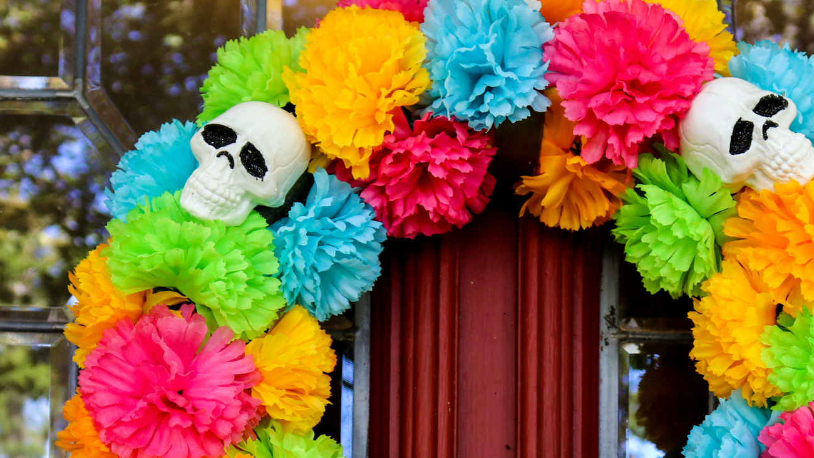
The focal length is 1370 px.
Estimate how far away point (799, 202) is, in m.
0.755
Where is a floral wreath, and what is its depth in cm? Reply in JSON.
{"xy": [685, 226], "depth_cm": 76.8}
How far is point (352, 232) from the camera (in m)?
0.773
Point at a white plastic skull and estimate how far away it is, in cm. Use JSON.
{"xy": [746, 136], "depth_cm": 75.8}
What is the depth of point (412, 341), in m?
0.848
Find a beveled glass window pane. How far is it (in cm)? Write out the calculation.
Pixel: (39, 204)
Endpoints: (31, 305), (46, 113)
Span in the image = √((46 − 31)² + (305 − 113)²) = 193 px
Actual span ≈ 12.5 cm
Depth = focal length × actual span ÷ span in the image = 1370 × 12.5 ÷ 193 = 88.7 cm
